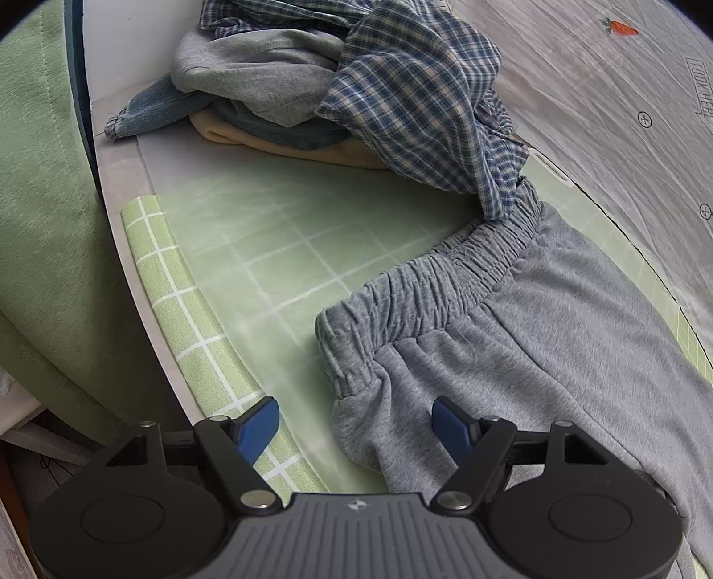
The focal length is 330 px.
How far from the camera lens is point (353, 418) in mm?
185

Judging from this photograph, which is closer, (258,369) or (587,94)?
(258,369)

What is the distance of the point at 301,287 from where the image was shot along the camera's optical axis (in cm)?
23.4

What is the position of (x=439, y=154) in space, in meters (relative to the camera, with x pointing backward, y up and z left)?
(-0.223, 0.131, -0.063)

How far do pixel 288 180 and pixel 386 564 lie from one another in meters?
0.310

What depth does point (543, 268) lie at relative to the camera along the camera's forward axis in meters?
0.291

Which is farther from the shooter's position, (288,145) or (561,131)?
(561,131)

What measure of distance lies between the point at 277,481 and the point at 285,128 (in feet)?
0.953

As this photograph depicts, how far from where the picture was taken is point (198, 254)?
22.9 cm

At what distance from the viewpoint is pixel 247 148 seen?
308 millimetres

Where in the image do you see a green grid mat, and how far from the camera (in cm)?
(276, 250), 24.6 cm

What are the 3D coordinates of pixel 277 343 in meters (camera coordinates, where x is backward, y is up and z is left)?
(-0.209, -0.008, 0.048)

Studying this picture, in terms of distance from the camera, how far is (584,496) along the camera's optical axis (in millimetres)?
53

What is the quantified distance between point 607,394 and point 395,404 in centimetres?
21.3

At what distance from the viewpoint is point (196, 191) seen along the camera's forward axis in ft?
0.860

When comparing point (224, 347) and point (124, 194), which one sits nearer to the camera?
point (224, 347)

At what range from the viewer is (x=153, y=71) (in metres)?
0.403

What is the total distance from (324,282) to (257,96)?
17.1 cm

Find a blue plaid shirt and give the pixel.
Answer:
(418, 89)

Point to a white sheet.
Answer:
[623,111]
